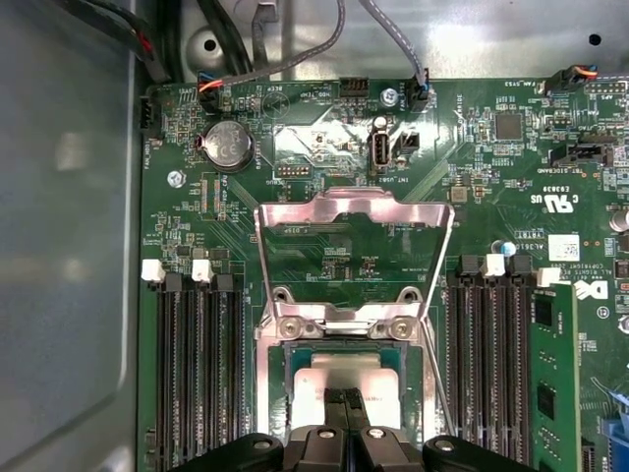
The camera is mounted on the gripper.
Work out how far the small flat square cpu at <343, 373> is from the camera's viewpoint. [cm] 15.9 cm from the camera.
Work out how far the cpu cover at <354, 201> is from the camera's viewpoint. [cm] 11.5 cm from the camera.
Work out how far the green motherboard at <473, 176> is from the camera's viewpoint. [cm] 16.9 cm from the camera.
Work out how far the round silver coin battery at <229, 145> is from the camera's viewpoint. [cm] 16.7 cm from the camera.
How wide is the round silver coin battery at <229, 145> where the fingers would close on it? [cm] roughly 2.1 cm
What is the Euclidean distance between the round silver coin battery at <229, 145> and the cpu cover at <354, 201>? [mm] Estimated: 76 mm.
